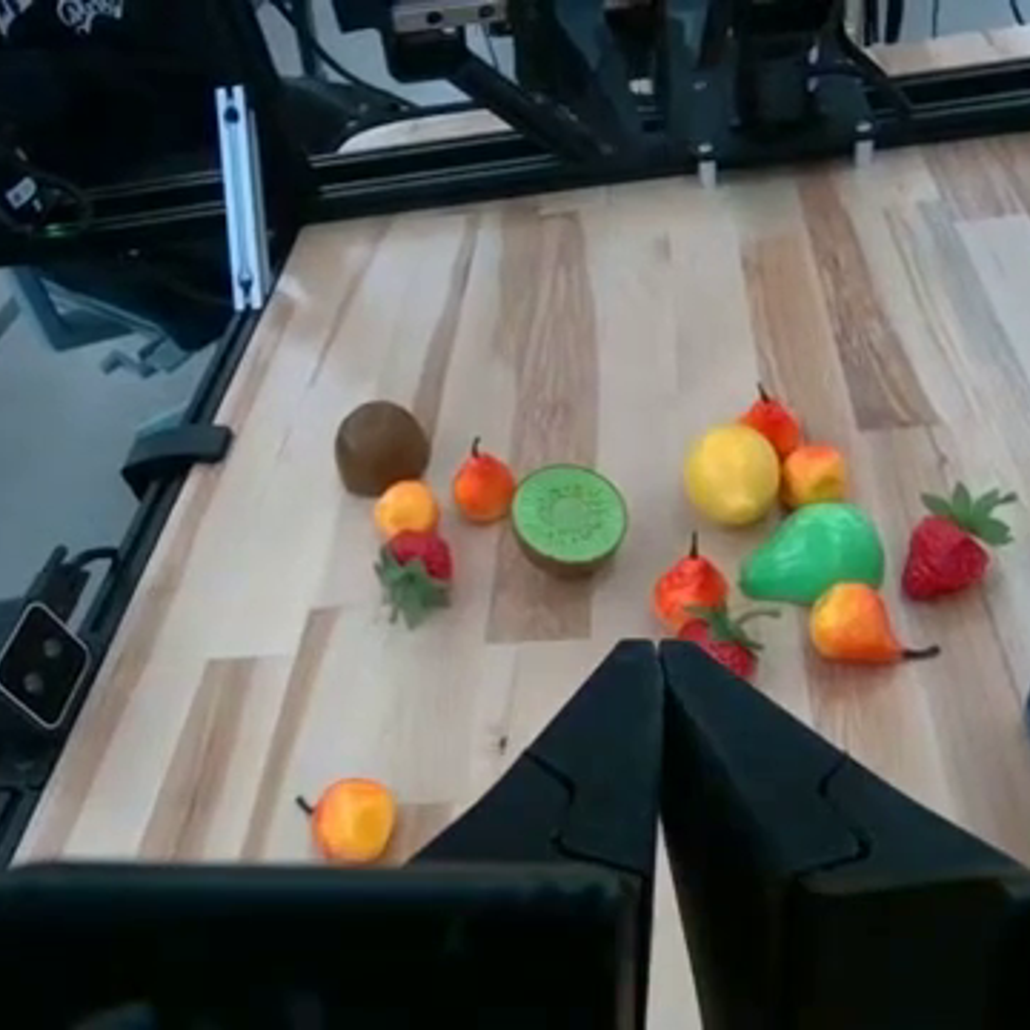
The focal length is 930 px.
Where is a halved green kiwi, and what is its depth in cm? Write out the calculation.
Position in the image: (565, 502)
Edge pixels: (513, 520), (625, 520)
Size in pixels = 625 - 513 = 112 px
Actual size ~ 4.9 cm
Depth = focal length * actual size / size in pixels = 930 * 4.9 / 112 = 40.7 cm
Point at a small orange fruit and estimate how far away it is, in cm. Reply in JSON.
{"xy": [407, 513], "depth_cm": 43.5}
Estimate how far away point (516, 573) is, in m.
0.43
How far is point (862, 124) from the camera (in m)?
0.63
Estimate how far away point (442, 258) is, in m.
0.64
